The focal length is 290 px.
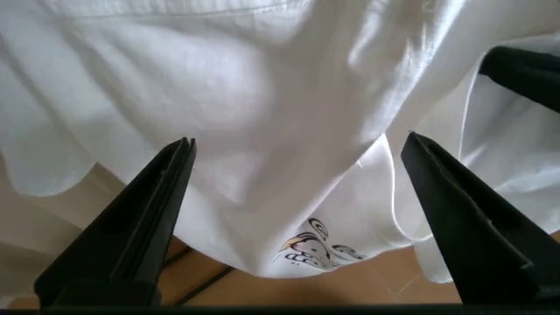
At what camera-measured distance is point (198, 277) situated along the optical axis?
1169 millimetres

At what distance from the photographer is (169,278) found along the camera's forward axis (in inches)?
45.85

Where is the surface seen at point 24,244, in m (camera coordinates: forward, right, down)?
(0.809, -0.733, 0.254)

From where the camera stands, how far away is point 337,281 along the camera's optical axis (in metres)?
1.165

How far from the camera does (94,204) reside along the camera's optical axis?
0.849 metres

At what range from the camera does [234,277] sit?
1.164 metres

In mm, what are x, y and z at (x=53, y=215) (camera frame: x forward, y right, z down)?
(792, -634, 167)

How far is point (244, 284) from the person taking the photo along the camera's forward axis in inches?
45.38

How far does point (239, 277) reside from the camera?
116.4 centimetres

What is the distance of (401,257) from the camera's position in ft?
3.957

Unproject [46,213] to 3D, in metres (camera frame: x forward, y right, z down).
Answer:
(0.767, -0.633, 0.154)

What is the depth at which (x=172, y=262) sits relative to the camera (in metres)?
1.197
